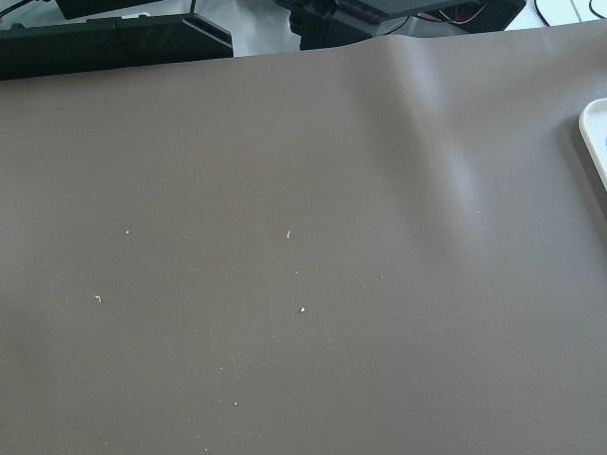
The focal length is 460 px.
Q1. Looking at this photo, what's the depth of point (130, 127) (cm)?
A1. 45.8 cm

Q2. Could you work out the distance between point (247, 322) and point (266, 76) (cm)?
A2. 25.5 cm

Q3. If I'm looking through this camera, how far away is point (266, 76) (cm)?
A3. 48.8 cm

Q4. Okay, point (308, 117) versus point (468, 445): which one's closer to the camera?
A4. Point (468, 445)

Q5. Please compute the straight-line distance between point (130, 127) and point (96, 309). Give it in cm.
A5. 17.8 cm

